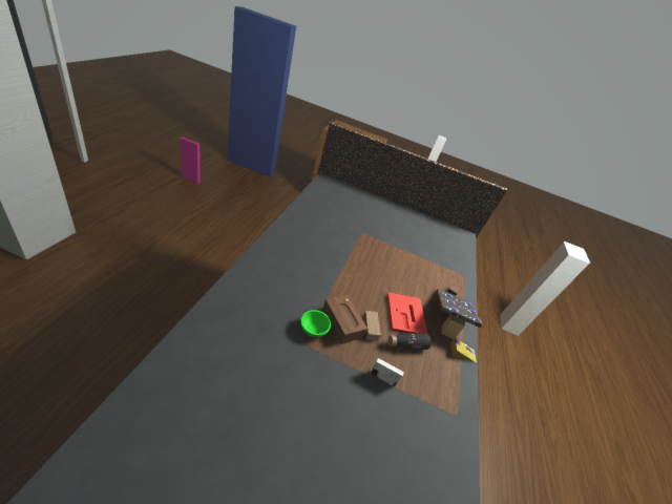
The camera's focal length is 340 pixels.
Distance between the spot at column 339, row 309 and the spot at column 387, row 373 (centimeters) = 22.0cm
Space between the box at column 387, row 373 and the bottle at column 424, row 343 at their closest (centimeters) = 8.8cm
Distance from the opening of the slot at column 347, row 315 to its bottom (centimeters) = 0.5cm
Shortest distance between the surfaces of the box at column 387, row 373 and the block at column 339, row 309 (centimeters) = 9.4cm
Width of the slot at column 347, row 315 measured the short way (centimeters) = 3.7cm
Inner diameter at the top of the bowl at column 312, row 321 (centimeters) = 7.6cm
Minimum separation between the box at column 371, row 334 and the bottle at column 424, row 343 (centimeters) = 2.6cm
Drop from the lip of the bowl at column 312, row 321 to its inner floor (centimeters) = 3.0cm
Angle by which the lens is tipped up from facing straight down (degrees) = 51 deg
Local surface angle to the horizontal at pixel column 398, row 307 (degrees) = 1 deg
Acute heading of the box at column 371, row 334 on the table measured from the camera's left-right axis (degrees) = 89 deg
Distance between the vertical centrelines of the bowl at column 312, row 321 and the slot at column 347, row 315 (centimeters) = 9.1cm
